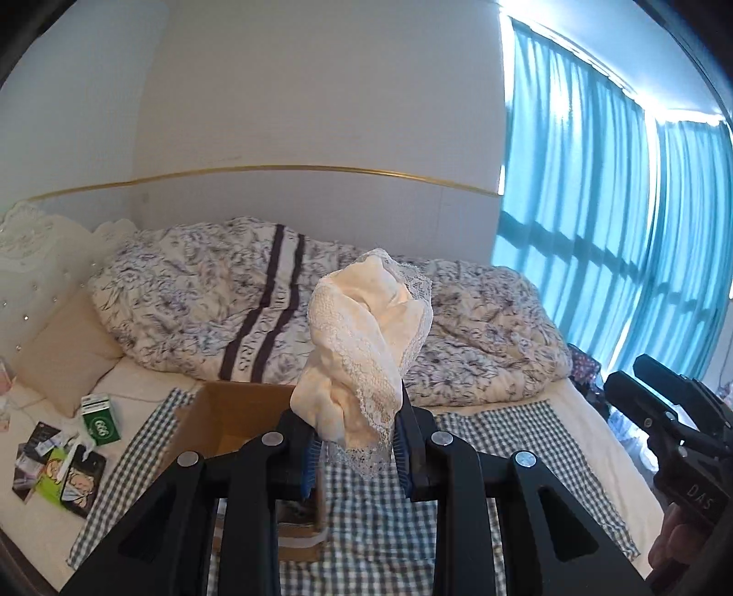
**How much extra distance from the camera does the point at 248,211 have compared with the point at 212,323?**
~46.1cm

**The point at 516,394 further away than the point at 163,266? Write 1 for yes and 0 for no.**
0

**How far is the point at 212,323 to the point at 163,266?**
~26.3cm

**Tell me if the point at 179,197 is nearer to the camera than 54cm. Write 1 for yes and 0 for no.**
0

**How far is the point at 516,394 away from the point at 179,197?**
~163.8cm

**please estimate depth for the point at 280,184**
~116.5cm

